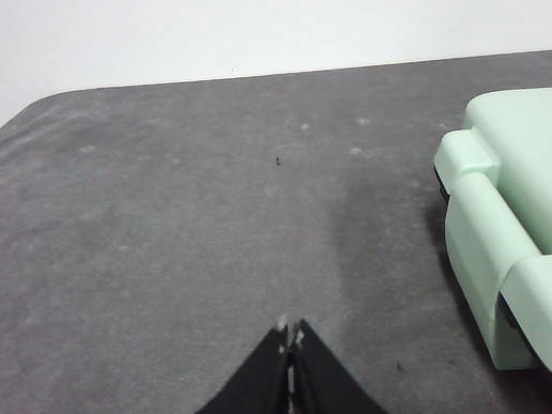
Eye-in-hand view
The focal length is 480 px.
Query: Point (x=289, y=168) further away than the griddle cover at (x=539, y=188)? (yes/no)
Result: Yes
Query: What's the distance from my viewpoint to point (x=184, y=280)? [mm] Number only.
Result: 332
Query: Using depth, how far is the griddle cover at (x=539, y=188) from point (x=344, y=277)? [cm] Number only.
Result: 13
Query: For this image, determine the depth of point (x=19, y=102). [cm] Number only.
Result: 73
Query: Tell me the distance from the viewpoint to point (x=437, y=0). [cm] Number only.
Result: 65
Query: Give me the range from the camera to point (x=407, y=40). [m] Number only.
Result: 0.68
